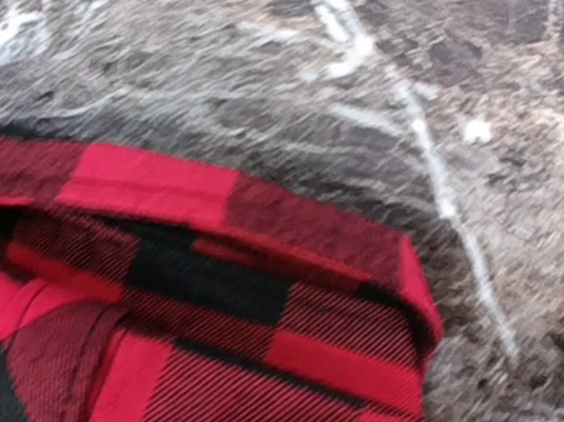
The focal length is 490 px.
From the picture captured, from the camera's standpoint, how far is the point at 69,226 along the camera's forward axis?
11.6 centimetres

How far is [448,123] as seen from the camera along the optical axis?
129 millimetres

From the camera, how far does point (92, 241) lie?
115 mm

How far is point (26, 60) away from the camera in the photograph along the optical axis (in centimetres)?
14.5

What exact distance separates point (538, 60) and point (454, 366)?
94mm

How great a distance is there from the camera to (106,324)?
0.304ft

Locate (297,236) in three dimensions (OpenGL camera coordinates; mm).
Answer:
(3, -5, -104)

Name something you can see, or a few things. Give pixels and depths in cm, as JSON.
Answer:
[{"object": "flannel", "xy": [231, 389], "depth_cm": 9.0}]

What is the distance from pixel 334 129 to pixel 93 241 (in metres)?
0.07

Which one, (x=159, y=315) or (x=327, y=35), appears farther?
(x=327, y=35)

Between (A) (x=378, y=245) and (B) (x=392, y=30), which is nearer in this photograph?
(A) (x=378, y=245)

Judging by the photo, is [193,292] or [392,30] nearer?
[193,292]

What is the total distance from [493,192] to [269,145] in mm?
61

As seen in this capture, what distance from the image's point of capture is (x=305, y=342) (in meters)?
0.10

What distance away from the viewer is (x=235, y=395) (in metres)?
0.09

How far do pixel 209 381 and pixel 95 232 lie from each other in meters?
0.05

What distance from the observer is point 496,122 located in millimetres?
128

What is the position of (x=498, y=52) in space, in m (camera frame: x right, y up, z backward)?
(0.066, 0.048, -0.134)
